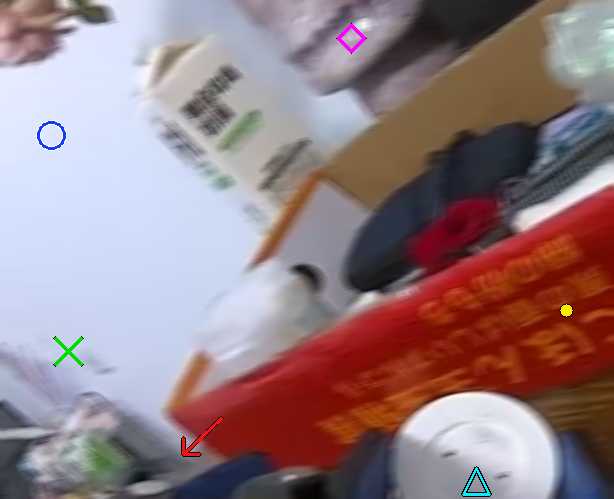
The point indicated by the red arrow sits 1.759m from the camera.
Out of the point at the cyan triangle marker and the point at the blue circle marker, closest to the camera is the point at the cyan triangle marker.
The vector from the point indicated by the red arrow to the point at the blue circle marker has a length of 1.038m.
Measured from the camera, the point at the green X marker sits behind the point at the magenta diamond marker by 1.122m.
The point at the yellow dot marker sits 0.193m from the camera.
